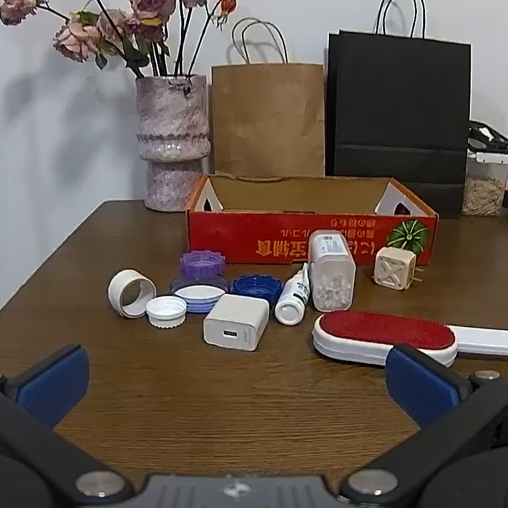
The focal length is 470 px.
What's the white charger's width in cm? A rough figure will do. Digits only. 5
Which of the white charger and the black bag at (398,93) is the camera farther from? black bag
